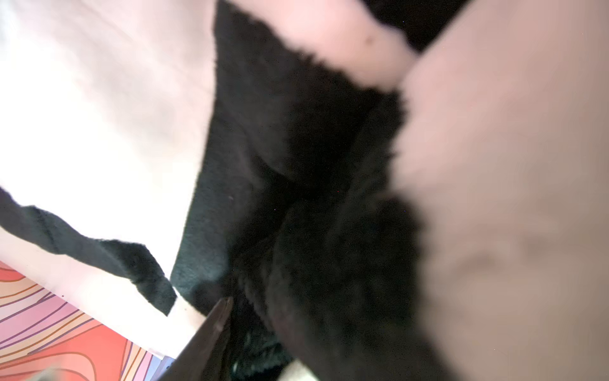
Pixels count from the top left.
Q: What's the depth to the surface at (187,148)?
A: approx. 0.082 m
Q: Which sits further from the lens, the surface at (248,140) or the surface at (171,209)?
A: the surface at (171,209)
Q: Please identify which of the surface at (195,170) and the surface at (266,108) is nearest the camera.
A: the surface at (266,108)
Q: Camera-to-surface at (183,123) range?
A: approx. 0.077 m
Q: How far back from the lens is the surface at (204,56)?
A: approx. 0.064 m
